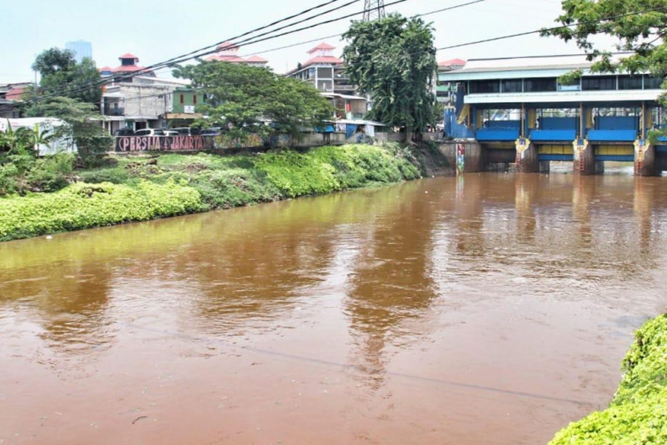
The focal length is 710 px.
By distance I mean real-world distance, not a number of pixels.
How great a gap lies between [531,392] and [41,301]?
10.3 metres

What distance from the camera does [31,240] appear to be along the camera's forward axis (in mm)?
22453

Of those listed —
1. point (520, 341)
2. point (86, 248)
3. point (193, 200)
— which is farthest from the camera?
point (193, 200)

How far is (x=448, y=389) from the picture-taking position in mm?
9672

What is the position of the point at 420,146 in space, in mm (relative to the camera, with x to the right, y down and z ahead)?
(6306, -5540, 51500)

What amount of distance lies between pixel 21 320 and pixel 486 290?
9.47m

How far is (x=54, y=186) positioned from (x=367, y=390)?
19450 millimetres

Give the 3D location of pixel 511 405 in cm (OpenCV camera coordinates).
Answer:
(228, 234, 909)

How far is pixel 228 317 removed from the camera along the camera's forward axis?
13539 mm

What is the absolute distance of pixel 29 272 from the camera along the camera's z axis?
17.7 m

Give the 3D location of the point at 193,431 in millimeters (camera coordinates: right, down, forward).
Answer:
(-1668, 2490, 8477)

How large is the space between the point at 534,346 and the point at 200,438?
228 inches

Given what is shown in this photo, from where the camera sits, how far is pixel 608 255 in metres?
19.6

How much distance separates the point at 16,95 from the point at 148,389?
48.8 meters

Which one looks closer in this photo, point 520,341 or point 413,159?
point 520,341

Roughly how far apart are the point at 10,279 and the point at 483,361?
11.8m

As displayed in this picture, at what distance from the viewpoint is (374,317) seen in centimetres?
1335

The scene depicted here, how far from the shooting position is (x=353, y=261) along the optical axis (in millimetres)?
18953

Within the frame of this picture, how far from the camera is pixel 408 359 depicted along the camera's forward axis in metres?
10.9

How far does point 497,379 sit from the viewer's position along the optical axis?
32.8ft

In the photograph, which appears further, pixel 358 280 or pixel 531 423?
pixel 358 280

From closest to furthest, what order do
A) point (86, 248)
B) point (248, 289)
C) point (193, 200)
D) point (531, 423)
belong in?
point (531, 423)
point (248, 289)
point (86, 248)
point (193, 200)

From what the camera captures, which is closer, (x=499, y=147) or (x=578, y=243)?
(x=578, y=243)
